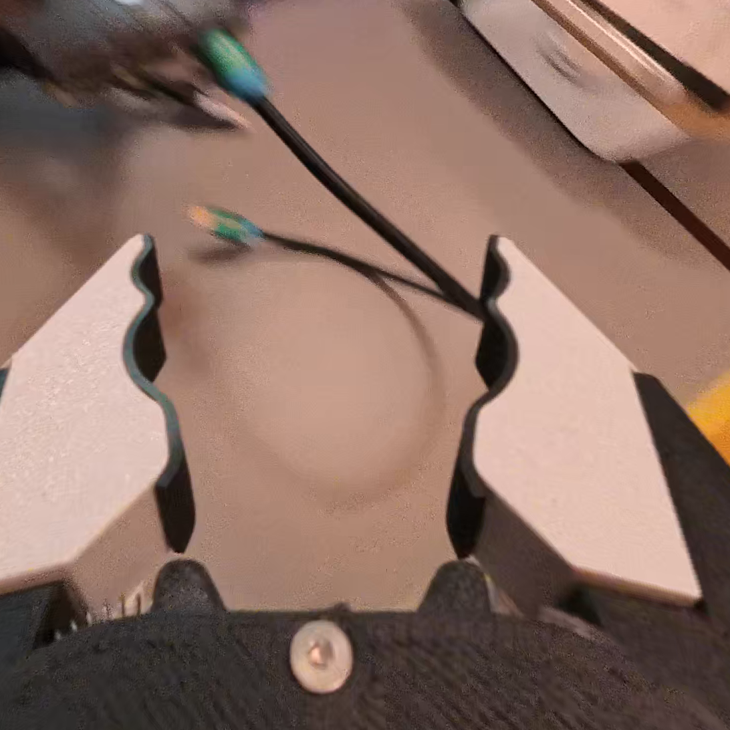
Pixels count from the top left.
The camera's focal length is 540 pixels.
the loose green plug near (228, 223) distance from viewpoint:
13.6 inches.
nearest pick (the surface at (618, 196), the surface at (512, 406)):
The surface at (512, 406).
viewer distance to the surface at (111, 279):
4.1 inches.
